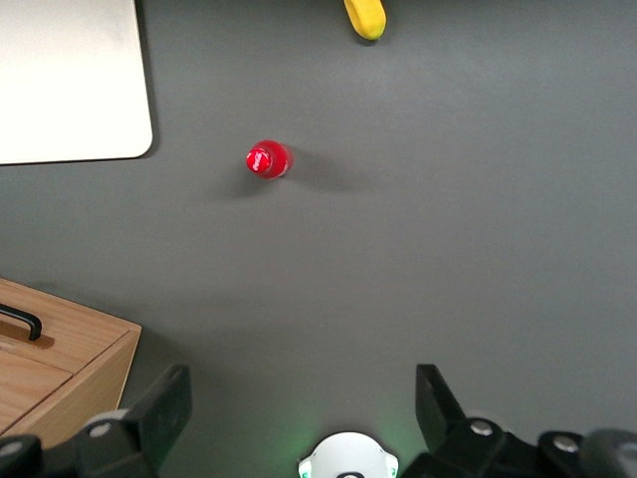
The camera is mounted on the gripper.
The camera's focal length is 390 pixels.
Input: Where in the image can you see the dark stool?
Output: I'd need a view that shows the dark stool, and this one doesn't.
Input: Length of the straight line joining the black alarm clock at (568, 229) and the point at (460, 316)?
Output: I don't see the black alarm clock anywhere in the frame.
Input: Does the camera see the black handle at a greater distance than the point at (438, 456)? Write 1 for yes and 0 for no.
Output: 1
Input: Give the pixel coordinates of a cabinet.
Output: (60, 373)
